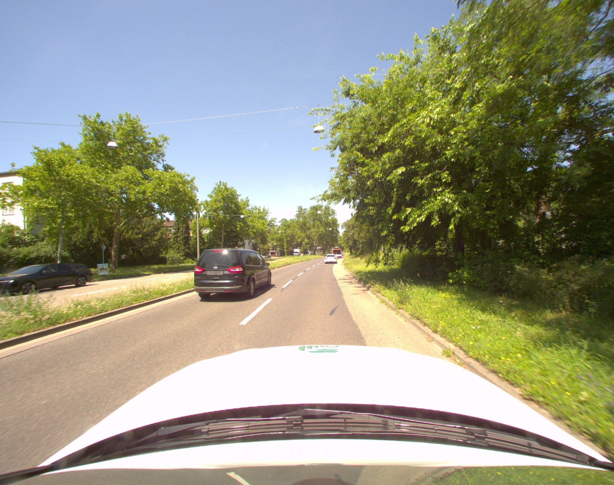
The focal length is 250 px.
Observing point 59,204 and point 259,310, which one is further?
point 59,204

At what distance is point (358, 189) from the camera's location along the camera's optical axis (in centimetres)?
941

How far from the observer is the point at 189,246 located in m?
57.8

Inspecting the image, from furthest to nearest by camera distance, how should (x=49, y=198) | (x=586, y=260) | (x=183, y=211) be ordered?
1. (x=183, y=211)
2. (x=49, y=198)
3. (x=586, y=260)

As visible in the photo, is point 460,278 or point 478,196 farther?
point 460,278

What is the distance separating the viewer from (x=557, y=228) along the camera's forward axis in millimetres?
7066

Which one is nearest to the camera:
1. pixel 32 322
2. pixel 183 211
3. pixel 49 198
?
pixel 32 322

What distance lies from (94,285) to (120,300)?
39.5 feet

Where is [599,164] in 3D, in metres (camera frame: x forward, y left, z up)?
(6.67, -7.93, 2.08)

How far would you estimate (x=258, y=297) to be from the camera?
9.02 metres

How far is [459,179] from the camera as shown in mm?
8531

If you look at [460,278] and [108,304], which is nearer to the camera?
[108,304]

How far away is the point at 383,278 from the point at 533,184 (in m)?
5.92

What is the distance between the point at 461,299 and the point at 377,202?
11.9 ft

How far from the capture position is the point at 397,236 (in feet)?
34.0

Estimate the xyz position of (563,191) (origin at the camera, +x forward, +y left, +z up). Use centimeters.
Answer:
(695, -725, 142)

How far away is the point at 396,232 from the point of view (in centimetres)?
1115

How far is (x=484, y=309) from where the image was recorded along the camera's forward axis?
5.23 m

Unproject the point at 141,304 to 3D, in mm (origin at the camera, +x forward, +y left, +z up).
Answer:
(7503, 4799, -1776)

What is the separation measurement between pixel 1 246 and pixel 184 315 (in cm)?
3589

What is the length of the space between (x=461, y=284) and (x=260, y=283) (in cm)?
766

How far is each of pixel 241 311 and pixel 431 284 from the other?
723 cm

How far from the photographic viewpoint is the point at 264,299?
339 inches
